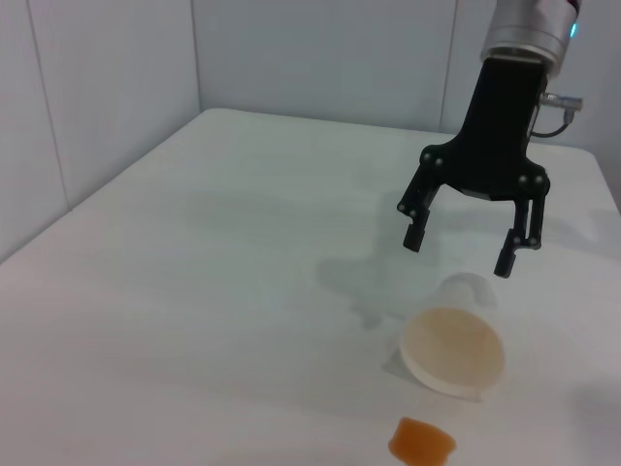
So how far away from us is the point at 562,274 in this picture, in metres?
The point at 562,274 sits about 0.568 m away.

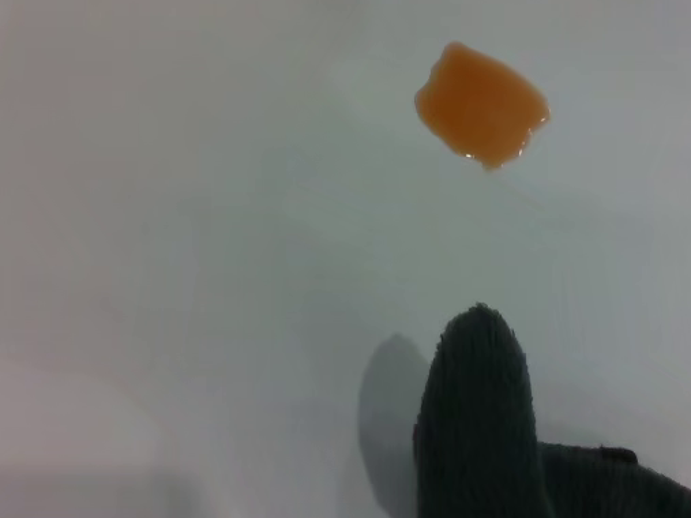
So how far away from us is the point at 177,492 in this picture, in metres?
The point at 177,492 sits about 0.194 m away.

